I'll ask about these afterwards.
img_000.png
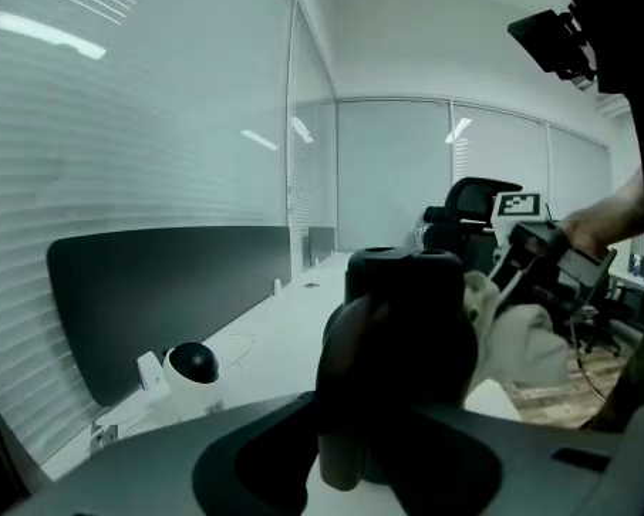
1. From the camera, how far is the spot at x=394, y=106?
Around 196 cm.
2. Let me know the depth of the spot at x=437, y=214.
Around 193 cm.
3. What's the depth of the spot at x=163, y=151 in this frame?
Around 38 cm.
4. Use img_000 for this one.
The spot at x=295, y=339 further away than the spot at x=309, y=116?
No.
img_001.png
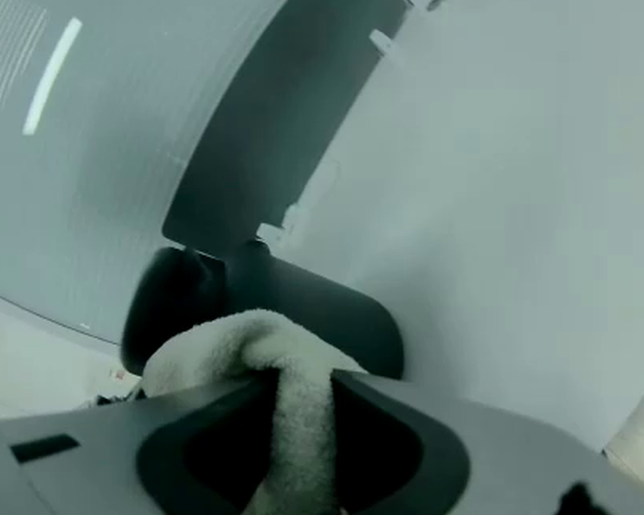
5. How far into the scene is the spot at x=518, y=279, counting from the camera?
Around 16 cm.
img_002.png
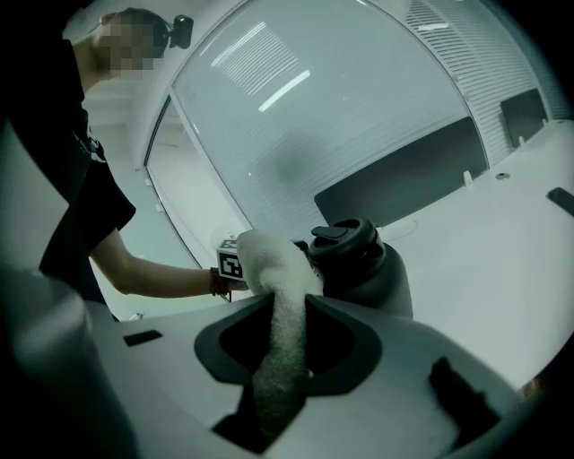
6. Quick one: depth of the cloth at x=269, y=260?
Around 11 cm.
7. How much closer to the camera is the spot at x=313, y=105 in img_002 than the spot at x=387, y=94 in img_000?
150 cm.
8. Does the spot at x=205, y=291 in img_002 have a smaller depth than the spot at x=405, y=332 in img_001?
No.
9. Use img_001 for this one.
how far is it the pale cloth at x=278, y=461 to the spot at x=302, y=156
Around 53 cm.
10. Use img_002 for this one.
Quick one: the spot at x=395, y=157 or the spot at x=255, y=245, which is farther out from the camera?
The spot at x=395, y=157.
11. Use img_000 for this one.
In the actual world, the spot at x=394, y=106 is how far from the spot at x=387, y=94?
Around 14 cm.
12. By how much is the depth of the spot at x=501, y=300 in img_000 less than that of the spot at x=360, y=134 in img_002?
27 cm.
